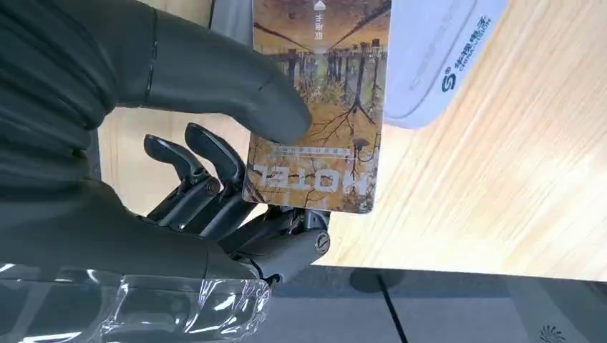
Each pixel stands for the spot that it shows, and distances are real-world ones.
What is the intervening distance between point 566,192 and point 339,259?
0.675ft

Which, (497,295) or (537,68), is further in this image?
(497,295)

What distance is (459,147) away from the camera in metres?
0.226

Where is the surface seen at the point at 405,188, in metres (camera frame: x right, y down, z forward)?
(0.079, 0.011, 0.240)

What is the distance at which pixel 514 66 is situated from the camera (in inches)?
7.70

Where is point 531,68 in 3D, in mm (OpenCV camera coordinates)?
(147, -68, 198)

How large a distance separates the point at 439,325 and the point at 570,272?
1.951m

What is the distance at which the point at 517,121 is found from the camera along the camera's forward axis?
220 millimetres

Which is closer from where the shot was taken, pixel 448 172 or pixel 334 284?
pixel 448 172

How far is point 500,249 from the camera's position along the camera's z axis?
29.9 cm

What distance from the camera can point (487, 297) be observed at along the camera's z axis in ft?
6.120

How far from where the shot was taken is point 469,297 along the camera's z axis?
1841 mm

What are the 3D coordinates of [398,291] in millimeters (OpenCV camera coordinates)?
(521, 647, 1702)

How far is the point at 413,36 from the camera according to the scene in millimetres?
148

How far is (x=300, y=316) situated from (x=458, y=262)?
159.5 centimetres

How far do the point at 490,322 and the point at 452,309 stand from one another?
416 mm

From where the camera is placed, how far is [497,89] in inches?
8.00

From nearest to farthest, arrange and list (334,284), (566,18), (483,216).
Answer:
(566,18), (483,216), (334,284)

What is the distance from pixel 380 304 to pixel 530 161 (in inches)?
68.22

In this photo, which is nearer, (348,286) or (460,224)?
(460,224)

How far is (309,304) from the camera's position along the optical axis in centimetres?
167.1

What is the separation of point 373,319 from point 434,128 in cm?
191.1

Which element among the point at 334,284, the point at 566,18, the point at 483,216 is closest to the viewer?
the point at 566,18
